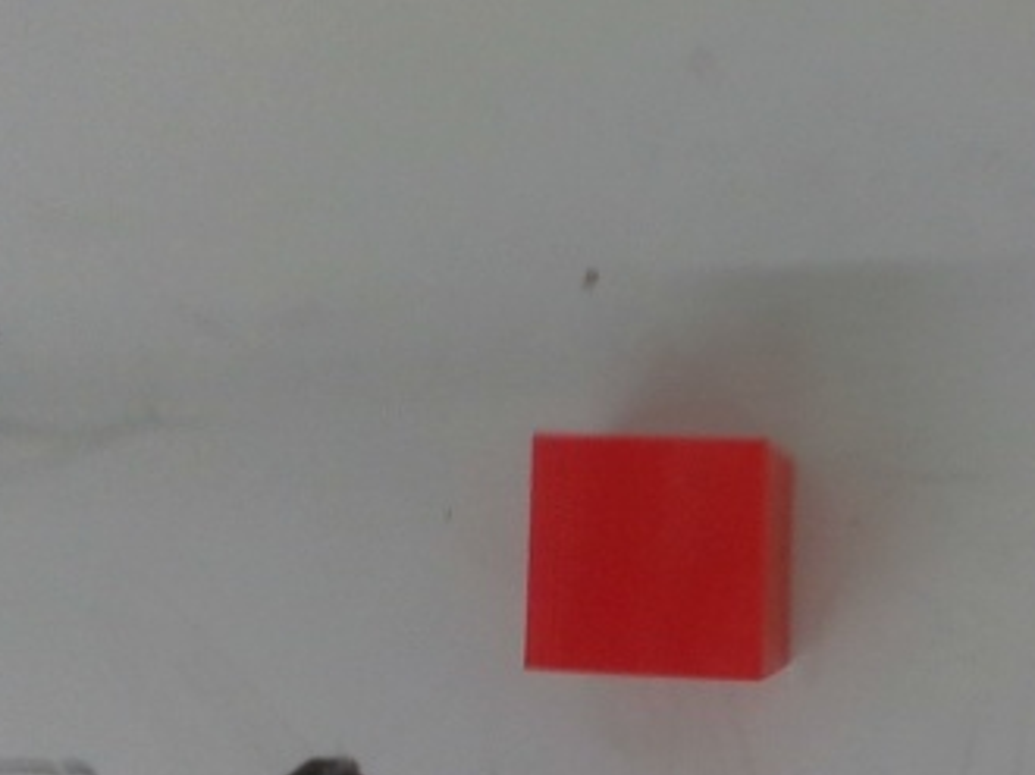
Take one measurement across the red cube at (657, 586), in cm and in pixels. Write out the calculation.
Real size ≈ 4.7 cm
Opposite edges: (655, 673), (663, 438)
Apparent size = √((663 − 655)² + (673 − 438)²) = 235 px
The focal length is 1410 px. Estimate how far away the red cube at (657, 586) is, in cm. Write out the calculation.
Depth = focal length × real size / apparent size = 1410 × 4.7 / 235 = 28.2 cm
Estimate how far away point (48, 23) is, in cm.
36.9
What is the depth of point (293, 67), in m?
0.359
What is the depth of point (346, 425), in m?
0.348
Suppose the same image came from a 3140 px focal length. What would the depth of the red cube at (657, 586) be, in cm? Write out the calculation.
Depth = focal length × real size / apparent size = 3140 × 4.7 / 235 = 62.8 cm
